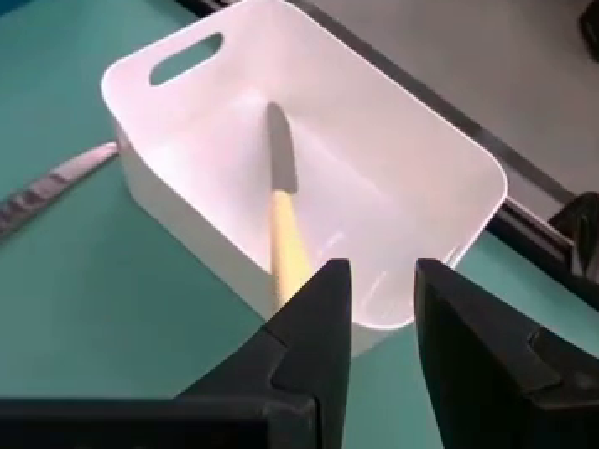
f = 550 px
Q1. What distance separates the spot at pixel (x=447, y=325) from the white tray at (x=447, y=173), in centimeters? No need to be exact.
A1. about 25cm

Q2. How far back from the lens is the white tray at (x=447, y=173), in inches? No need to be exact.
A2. about 13in

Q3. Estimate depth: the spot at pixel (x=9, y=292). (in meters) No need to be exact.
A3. about 0.29m

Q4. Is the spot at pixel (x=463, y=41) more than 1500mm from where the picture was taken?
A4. yep

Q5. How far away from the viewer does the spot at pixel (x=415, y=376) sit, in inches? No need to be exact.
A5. about 12in

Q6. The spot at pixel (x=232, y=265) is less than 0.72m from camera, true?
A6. yep

